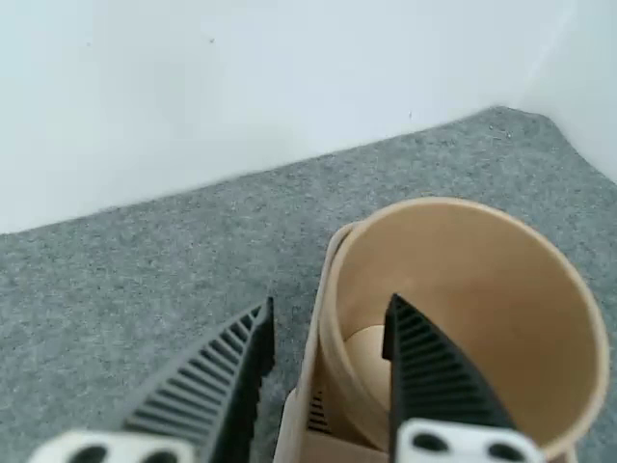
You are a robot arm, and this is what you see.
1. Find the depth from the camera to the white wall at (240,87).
Approx. 335 mm.
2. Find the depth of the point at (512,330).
Approx. 164 mm.
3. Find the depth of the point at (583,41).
Approx. 482 mm.
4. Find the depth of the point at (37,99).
Approx. 263 mm.
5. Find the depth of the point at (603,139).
Approx. 495 mm.
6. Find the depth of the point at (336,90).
Approx. 393 mm.
